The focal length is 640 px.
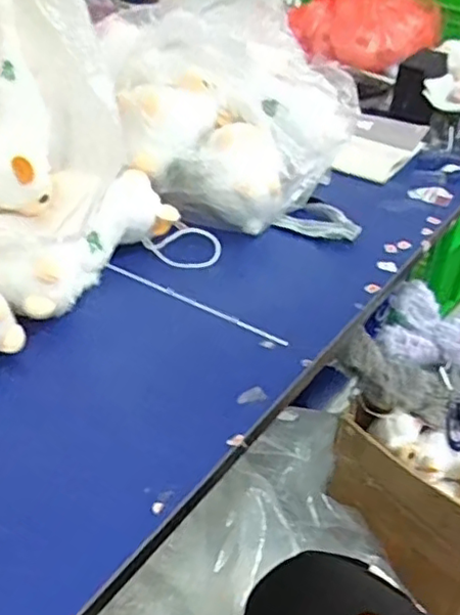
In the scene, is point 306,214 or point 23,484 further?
point 306,214

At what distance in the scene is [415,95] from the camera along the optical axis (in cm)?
80.8

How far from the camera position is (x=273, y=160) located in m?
0.572

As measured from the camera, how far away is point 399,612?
0.464 meters

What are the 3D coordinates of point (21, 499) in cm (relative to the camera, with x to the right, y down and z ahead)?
(-13.5, 12.5, 40.7)

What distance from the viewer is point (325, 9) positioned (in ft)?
3.063

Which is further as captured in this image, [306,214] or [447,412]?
[447,412]

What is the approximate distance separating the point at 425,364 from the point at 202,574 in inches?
17.77

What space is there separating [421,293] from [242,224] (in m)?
0.419

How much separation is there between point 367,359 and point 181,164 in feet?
1.260

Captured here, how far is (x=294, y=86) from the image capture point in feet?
1.966

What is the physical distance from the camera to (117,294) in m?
0.523

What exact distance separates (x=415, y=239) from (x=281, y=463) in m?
0.364

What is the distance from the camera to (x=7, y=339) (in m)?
0.434

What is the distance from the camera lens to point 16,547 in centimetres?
40.4

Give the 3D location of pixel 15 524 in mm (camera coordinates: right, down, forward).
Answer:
(-139, 140, 404)

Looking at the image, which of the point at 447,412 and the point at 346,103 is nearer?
the point at 346,103

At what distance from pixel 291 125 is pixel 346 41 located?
0.339 meters

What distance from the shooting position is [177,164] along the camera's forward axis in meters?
0.581

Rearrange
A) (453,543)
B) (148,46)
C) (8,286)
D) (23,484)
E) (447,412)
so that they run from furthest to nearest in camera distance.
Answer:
(447,412), (453,543), (148,46), (8,286), (23,484)

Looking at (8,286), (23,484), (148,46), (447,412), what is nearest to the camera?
(23,484)

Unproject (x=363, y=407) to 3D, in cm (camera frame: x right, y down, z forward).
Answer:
(17.7, 13.3, 83.4)

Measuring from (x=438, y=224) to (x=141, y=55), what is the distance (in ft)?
1.036
